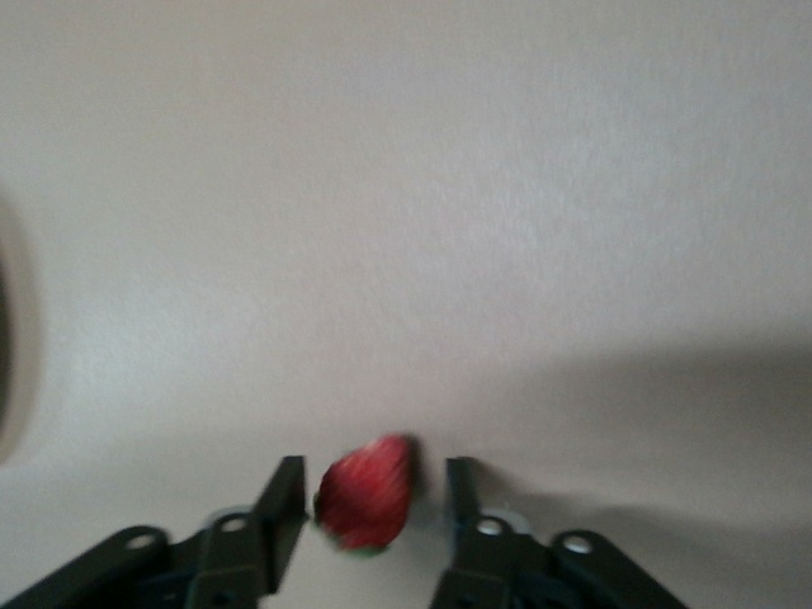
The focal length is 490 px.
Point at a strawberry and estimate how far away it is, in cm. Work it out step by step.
Location: (364, 491)
Opposite edges: (362, 447), (362, 547)
Span in pixels = 547 - 447 = 100 px
Physical span ≈ 2.9 cm
Depth = focal length · physical span / span in pixels = 490 · 2.9 / 100 = 14.2 cm
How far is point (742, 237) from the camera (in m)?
0.122
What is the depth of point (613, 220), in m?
0.136
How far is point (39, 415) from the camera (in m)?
0.279
